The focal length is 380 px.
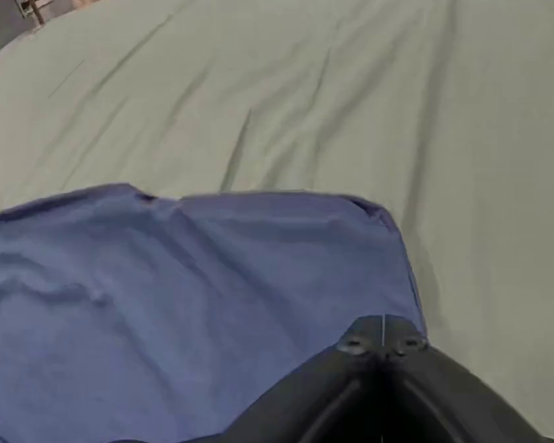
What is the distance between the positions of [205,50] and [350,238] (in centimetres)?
36.1

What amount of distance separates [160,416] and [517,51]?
39.5 cm

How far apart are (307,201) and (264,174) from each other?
61 mm

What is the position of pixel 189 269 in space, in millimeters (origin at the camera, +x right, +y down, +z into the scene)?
(-52, 28, 219)

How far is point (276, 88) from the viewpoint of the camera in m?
0.340

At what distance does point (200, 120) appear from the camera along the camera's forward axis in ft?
1.137

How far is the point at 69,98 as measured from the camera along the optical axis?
1.662 feet

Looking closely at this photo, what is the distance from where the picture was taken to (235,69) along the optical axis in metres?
0.389

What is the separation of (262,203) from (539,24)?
34.5cm

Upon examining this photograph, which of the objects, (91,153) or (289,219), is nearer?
(289,219)

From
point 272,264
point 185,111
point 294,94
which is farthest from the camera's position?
point 185,111

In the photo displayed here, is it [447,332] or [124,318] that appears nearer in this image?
[447,332]

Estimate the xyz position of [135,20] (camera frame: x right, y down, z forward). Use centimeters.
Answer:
(-30.4, -37.3, 65.5)

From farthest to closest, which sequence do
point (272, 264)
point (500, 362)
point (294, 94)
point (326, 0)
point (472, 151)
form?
point (326, 0)
point (294, 94)
point (472, 151)
point (272, 264)
point (500, 362)

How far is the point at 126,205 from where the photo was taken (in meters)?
0.268

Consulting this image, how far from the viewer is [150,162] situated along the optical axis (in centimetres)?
33.2

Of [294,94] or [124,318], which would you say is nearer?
[124,318]

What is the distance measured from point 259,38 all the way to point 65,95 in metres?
0.332

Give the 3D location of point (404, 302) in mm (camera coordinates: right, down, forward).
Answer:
(59, 40, 171)

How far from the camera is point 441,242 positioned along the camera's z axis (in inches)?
7.84

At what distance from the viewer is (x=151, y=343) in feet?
0.661

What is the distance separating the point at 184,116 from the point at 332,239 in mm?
231

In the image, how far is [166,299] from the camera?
0.703 ft
